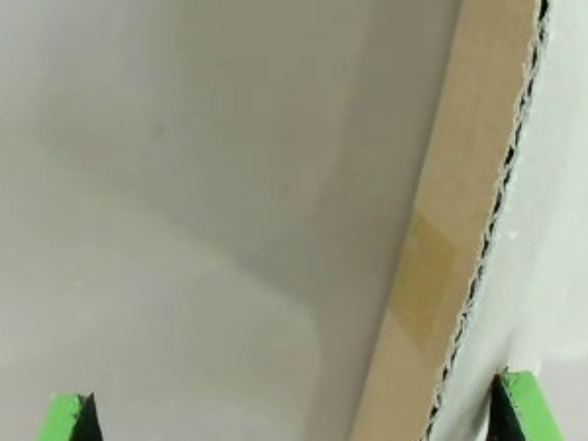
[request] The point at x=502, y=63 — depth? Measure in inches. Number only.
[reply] 9.9
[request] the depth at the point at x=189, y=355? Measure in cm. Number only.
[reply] 30.6
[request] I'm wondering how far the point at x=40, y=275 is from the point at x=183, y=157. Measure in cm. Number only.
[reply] 7.6
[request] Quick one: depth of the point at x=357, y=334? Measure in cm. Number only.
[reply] 32.4
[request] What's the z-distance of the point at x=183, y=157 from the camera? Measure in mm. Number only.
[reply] 273
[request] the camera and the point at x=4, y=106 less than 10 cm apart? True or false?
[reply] false
